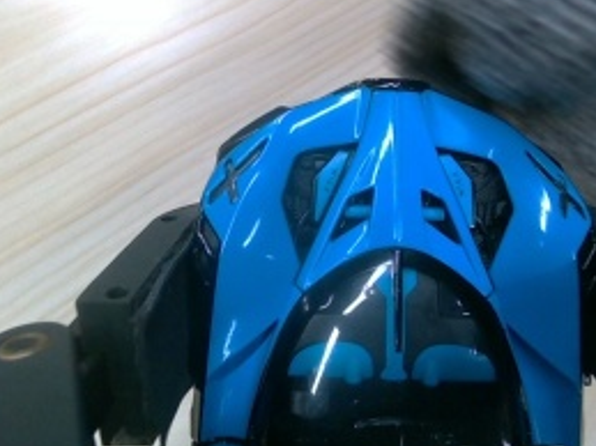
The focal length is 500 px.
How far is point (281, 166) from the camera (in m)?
0.07
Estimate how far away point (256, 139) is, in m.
0.08
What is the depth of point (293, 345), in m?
0.07
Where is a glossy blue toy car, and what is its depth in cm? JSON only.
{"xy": [396, 219], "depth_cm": 7.2}
